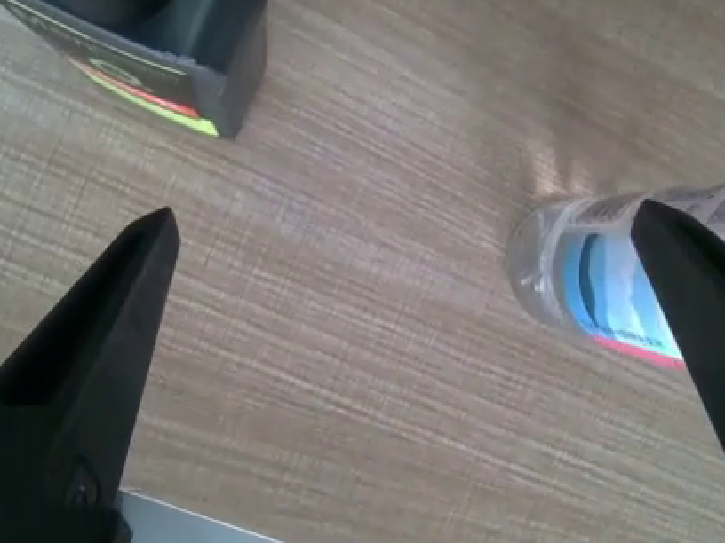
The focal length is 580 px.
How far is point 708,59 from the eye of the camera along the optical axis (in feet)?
0.862

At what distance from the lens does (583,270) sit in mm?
190

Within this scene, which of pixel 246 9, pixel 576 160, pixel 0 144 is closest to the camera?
pixel 246 9

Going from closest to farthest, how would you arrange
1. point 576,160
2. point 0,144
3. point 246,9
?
point 246,9 < point 0,144 < point 576,160

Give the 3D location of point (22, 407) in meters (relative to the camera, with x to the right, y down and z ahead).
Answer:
(-0.043, 0.017, 0.072)

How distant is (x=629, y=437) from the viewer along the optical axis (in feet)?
0.861

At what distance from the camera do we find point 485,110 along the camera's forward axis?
0.245 meters

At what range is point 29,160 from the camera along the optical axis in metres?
0.215

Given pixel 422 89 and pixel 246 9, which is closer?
pixel 246 9

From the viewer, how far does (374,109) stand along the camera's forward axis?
23.6 cm

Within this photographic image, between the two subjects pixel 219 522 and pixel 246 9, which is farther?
pixel 219 522

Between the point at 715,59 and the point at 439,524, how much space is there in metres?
0.244

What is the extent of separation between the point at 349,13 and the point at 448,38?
43mm

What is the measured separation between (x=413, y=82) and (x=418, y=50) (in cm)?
1.4

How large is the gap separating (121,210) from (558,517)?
22.7 cm

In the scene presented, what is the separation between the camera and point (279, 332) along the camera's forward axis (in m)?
0.234

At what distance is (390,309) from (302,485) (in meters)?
0.080

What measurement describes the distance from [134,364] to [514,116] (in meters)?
0.201

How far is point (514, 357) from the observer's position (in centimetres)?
25.2

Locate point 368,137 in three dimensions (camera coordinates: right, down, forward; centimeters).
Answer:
(0.3, -5.5, 23.7)

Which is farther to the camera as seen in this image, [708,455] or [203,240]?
[708,455]

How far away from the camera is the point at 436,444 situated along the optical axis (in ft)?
0.813

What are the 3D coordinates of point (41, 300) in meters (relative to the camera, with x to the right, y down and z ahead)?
(-0.122, 0.011, 0.218)
